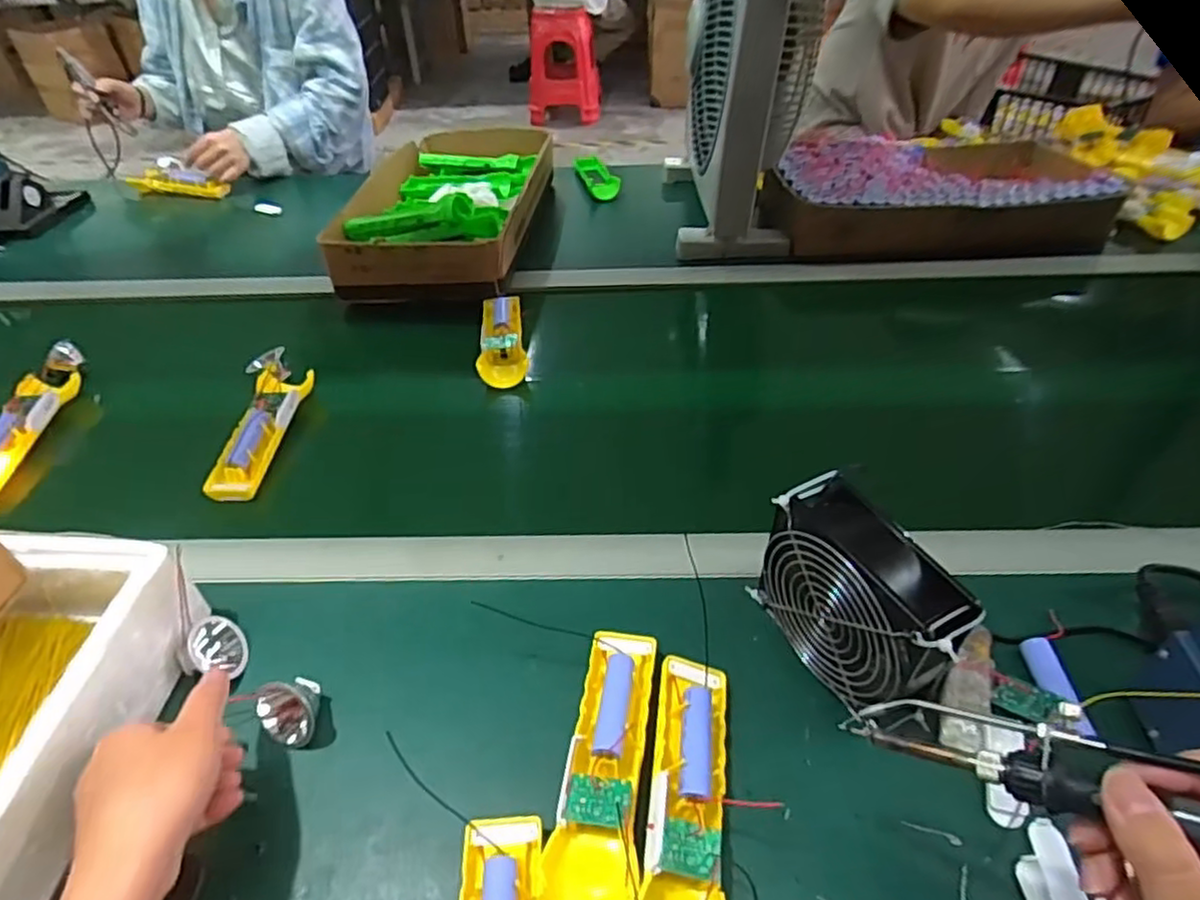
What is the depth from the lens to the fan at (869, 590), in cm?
42.5
